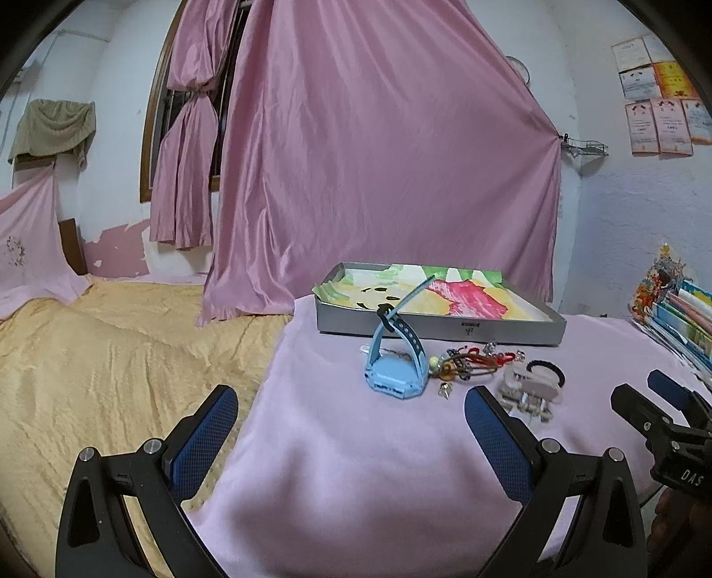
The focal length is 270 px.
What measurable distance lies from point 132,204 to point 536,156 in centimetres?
229.9

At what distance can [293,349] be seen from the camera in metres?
0.285

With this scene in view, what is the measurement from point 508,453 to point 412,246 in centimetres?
108.6

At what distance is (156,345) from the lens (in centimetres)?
70.3

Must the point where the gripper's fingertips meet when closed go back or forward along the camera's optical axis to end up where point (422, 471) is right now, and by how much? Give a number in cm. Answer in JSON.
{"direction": "forward", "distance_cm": 2.4}

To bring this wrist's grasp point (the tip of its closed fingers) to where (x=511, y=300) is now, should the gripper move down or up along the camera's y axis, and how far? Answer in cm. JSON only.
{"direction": "up", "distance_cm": 5.2}

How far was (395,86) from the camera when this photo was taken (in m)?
0.875

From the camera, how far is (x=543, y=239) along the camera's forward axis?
1062 mm

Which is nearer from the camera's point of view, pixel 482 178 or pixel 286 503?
pixel 286 503

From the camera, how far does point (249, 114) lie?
0.878 meters

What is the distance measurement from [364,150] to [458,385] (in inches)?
40.34

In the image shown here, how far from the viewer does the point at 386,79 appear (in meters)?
0.867

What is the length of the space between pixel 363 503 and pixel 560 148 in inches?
61.18

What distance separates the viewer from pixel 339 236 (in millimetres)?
1062

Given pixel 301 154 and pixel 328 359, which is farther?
pixel 301 154

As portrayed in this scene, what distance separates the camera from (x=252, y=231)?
97.4 centimetres

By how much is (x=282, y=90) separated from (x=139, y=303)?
4.029 feet

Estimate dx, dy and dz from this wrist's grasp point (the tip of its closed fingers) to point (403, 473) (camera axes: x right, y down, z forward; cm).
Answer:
(3.4, 7.2, 2.2)

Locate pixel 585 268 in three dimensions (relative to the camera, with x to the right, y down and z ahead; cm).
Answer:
(125.2, -22.1, 105.6)

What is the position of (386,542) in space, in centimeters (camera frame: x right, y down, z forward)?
(1.9, 12.6, 10.7)

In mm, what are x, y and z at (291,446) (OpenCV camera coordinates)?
(-42, 94, 169)

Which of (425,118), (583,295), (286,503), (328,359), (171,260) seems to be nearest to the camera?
(286,503)

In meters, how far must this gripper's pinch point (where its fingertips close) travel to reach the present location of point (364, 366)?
0.138

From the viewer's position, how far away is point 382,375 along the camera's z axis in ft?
0.757

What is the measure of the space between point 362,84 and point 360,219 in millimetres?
632

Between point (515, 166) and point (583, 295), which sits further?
point (583, 295)

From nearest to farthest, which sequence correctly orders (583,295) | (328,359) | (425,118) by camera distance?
(328,359), (425,118), (583,295)
